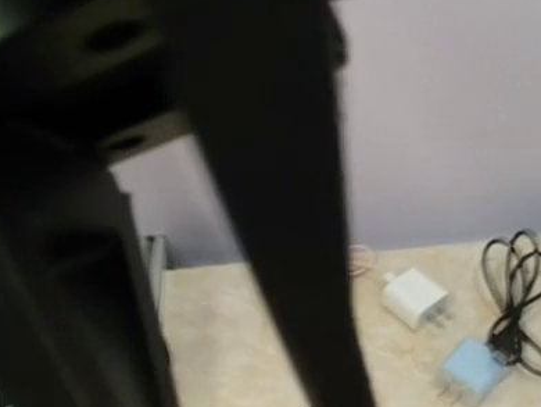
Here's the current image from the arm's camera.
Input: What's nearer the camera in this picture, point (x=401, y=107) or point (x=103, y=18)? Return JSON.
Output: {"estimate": "point (x=103, y=18)"}
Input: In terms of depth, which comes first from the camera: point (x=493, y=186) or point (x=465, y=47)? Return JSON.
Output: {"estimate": "point (x=465, y=47)"}
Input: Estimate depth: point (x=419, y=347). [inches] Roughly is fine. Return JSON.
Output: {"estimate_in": 23}
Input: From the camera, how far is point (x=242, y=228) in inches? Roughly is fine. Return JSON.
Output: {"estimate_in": 3}
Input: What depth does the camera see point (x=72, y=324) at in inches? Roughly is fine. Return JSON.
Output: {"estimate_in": 3}
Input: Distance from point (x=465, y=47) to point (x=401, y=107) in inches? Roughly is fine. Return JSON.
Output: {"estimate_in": 3}
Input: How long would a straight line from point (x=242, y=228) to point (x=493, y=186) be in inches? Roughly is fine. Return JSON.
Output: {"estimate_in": 26}
